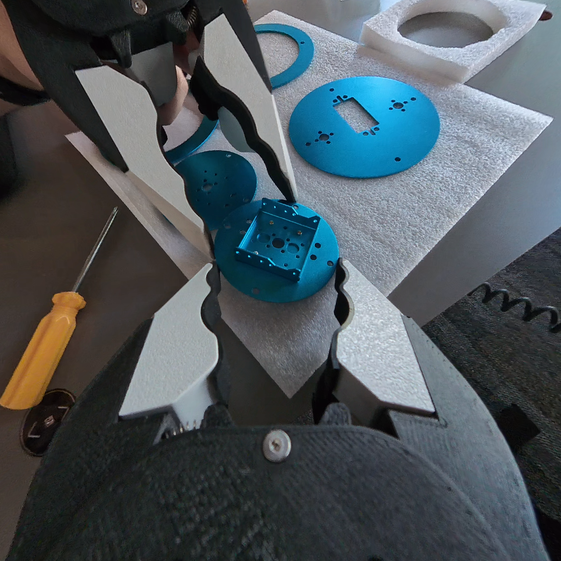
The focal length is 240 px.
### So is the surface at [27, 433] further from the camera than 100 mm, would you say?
yes

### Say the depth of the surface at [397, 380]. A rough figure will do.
67 mm

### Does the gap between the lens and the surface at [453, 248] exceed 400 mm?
no

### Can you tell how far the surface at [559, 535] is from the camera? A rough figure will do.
354 mm

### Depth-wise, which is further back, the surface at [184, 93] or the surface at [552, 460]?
the surface at [552, 460]

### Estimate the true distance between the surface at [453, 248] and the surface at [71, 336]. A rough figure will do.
256 mm

